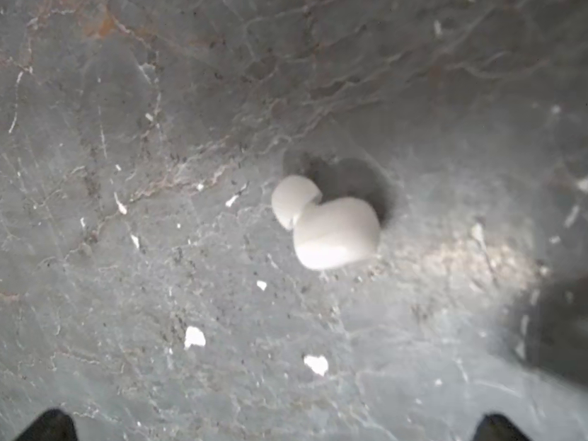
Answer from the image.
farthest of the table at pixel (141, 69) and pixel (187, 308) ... pixel (187, 308)
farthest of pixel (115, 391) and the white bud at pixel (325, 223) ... pixel (115, 391)
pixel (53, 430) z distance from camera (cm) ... 8.9
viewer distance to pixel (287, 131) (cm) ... 11.8
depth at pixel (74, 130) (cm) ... 16.5
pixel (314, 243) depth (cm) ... 11.1
